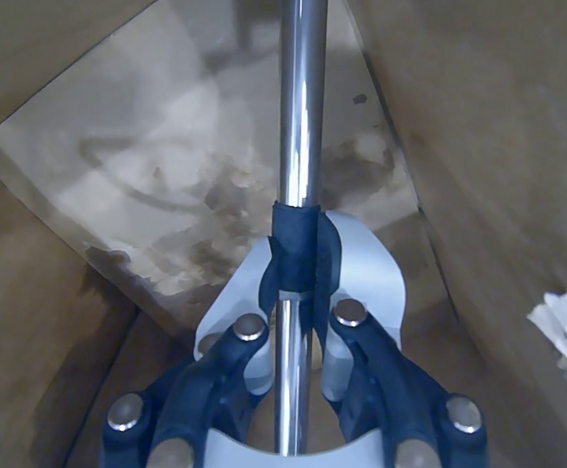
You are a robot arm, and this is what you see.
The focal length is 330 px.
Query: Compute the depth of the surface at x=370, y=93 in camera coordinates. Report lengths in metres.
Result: 0.178
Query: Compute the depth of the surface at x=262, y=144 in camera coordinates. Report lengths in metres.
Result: 0.194
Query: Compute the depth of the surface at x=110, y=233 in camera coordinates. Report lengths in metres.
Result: 0.227
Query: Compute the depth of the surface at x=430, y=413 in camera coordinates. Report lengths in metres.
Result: 0.067
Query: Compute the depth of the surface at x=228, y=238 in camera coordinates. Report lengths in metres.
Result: 0.230
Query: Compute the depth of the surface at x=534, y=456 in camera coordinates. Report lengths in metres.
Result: 0.181
